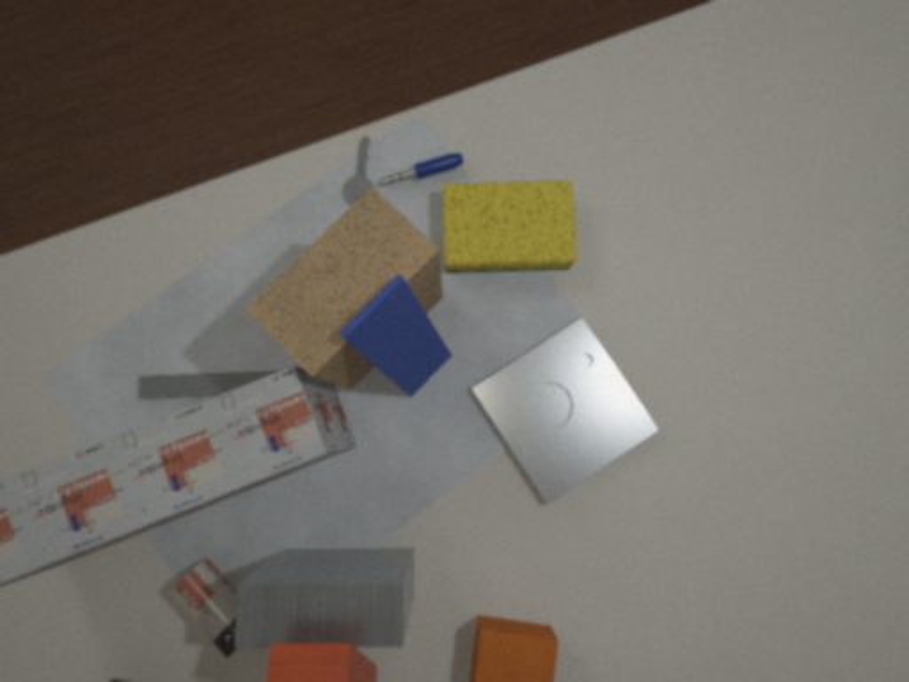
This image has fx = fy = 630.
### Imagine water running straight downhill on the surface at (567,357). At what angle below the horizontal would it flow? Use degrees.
0

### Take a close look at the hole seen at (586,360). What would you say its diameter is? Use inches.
0.5

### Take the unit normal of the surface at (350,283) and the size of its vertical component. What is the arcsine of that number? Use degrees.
90

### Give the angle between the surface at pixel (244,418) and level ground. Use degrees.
0

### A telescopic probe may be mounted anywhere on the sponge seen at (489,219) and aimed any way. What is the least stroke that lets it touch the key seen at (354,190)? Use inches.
2.1

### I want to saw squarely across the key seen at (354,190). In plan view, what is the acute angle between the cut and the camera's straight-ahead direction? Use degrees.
87

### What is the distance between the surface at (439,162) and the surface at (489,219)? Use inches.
2.5

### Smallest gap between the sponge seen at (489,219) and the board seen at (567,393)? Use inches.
1.6

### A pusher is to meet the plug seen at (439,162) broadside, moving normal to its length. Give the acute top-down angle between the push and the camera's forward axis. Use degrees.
17

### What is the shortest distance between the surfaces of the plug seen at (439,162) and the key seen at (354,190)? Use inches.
0.2

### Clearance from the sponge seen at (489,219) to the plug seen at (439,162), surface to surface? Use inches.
0.6

